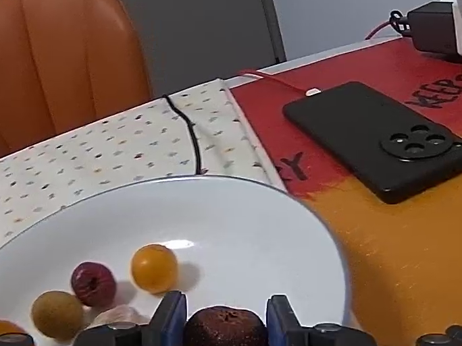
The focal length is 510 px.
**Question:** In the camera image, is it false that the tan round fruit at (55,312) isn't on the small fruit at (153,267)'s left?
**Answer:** Yes.

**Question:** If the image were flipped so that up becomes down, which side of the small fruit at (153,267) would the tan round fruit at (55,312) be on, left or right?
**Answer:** Left.

